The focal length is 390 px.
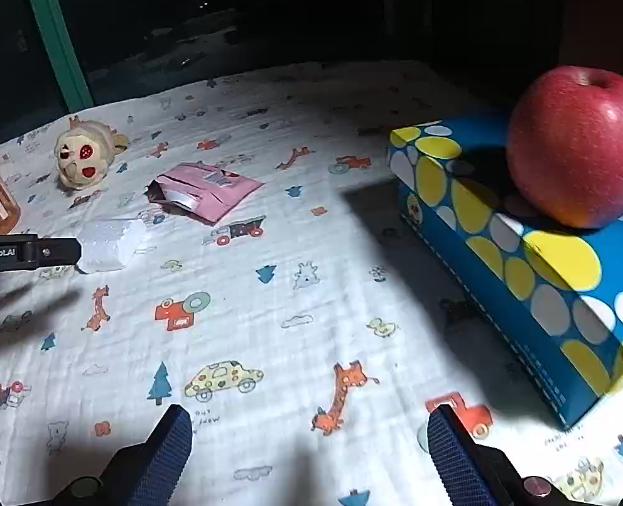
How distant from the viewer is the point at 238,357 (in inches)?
9.51

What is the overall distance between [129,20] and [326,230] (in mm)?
535

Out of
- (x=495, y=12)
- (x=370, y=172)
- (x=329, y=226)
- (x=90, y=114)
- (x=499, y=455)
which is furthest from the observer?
(x=90, y=114)

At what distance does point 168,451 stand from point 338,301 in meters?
0.187

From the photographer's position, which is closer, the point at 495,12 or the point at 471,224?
the point at 471,224

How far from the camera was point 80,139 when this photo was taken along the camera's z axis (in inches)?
16.57

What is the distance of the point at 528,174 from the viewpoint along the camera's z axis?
0.166m

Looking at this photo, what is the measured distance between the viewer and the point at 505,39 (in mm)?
470

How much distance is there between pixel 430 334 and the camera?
0.771 feet

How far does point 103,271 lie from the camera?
0.326 m

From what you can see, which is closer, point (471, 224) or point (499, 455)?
point (499, 455)

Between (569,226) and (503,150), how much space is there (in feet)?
0.273

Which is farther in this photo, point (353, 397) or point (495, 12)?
point (495, 12)

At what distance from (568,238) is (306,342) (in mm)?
169

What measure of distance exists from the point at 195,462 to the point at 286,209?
0.759 ft

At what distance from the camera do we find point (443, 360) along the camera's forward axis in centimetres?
21.9

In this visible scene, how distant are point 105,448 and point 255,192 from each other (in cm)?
26.9

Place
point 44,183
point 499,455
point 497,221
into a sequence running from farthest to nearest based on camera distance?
point 44,183
point 497,221
point 499,455

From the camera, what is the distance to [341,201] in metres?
0.353

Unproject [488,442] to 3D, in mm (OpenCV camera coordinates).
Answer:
(96, 98, 173)

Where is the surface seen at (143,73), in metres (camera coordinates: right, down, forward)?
(-0.291, -0.328, 0.589)

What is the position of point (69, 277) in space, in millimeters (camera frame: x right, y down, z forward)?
(-238, 16, 328)

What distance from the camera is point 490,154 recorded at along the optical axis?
0.764ft
